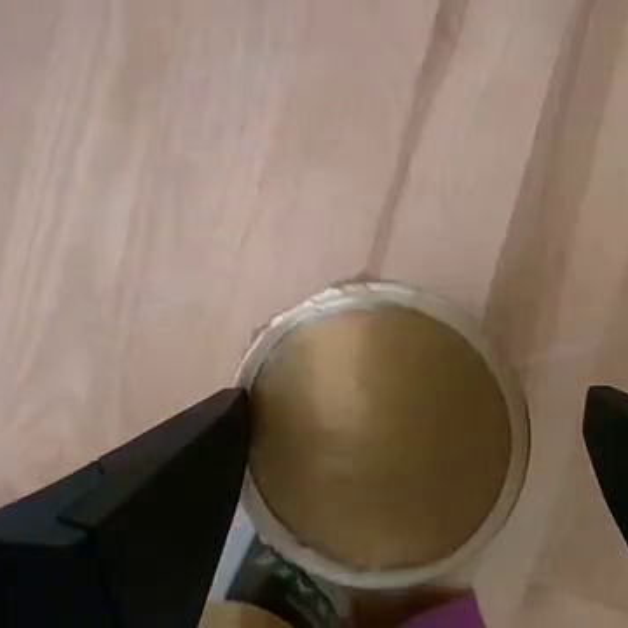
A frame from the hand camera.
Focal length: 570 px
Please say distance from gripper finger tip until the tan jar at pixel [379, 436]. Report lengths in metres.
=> Around 0.007 m, I'd say.
